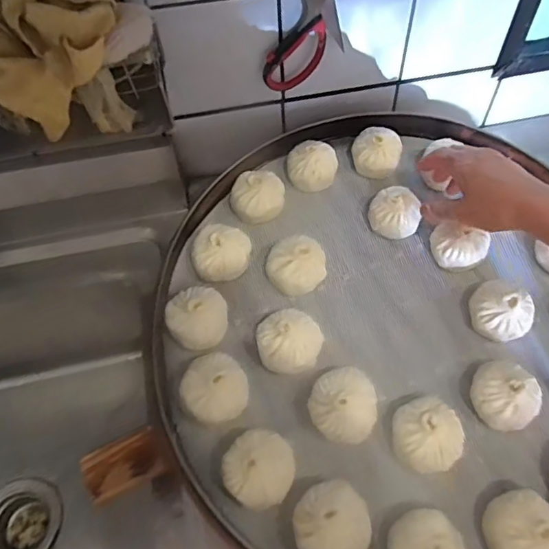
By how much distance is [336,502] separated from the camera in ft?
1.44

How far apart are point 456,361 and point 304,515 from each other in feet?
0.67

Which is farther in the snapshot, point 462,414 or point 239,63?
point 239,63

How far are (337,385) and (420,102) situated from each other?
39.7cm

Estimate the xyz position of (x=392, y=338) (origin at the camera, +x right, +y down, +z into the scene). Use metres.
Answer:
(0.123, 0.063, 0.550)

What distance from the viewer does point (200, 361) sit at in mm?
507

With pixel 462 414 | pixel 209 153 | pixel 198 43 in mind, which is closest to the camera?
pixel 462 414

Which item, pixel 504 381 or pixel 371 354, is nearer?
pixel 504 381

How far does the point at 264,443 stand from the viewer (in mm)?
474

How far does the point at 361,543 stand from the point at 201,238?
1.034 ft

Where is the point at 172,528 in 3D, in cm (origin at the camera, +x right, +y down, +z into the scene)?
(-9.5, 24.0, 56.6)

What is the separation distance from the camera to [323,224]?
0.60m

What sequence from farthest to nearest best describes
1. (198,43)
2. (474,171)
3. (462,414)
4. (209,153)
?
(209,153) → (198,43) → (462,414) → (474,171)

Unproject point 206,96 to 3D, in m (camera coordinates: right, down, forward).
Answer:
(-0.079, -0.213, 0.618)

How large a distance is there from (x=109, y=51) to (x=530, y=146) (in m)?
0.64

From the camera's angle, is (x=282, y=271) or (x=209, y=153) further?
(x=209, y=153)

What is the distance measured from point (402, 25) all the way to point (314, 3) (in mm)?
134

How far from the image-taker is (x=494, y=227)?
0.44 metres

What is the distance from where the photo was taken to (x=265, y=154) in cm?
61.7

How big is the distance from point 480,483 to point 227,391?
9.37 inches

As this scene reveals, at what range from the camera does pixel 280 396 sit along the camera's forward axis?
1.737ft

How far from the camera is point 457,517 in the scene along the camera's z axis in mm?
481

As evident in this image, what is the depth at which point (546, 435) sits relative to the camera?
19.62 inches
